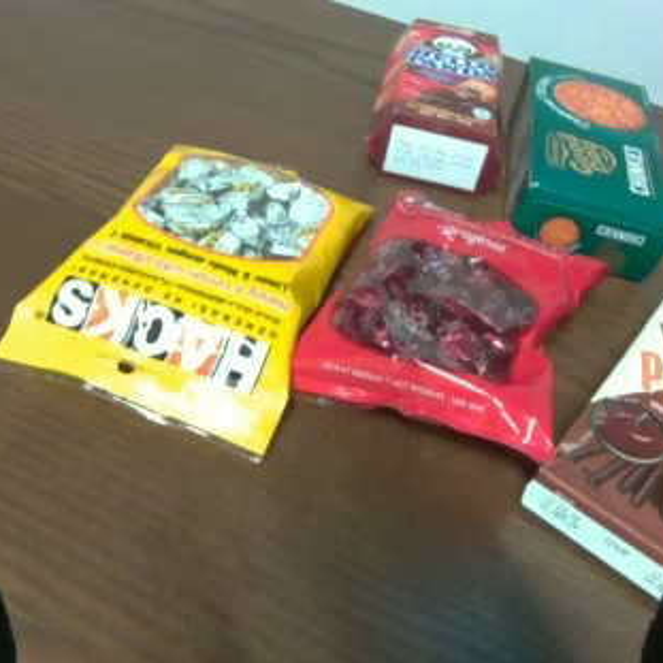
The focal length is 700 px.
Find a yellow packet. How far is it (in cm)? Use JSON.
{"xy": [163, 318], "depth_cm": 27.1}
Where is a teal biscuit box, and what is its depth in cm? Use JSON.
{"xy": [589, 188], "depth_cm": 34.9}
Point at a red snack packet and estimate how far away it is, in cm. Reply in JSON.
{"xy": [425, 340], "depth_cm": 27.6}
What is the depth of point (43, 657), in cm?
20.3
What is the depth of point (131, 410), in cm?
26.6
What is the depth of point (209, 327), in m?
0.272
